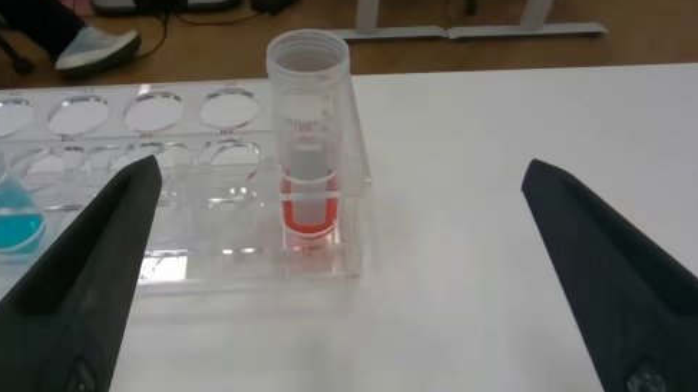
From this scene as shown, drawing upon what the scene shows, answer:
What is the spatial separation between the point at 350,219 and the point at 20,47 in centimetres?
183.1

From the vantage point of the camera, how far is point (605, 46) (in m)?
1.72

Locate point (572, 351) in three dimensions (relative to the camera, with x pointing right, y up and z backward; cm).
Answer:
(10.3, -7.2, -22.5)

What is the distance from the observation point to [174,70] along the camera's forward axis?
1492 millimetres

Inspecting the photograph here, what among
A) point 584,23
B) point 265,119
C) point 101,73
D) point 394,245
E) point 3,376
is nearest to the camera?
point 3,376

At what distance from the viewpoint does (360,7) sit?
5.115 feet

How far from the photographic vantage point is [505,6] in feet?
6.14

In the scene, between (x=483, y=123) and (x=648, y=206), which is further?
(x=483, y=123)

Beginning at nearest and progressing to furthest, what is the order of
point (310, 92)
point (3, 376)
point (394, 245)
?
point (3, 376), point (310, 92), point (394, 245)

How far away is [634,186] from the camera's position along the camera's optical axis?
0.30 meters

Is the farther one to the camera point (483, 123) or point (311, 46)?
point (483, 123)

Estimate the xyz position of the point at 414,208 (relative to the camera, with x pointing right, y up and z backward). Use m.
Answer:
(0.037, -0.007, -0.274)

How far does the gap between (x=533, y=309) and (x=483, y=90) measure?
0.17m

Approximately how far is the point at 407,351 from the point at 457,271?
0.05 metres

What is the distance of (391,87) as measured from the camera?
13.57 inches

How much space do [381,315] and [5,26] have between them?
2.03 metres

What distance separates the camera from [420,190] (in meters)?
0.28

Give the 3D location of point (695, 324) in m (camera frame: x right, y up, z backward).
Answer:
(0.064, -0.024, -0.092)

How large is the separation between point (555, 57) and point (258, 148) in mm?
1682

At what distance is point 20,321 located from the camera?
81 millimetres

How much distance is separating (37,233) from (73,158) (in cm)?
4.2

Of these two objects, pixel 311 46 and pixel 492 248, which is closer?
pixel 311 46

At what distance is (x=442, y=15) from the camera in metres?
1.81
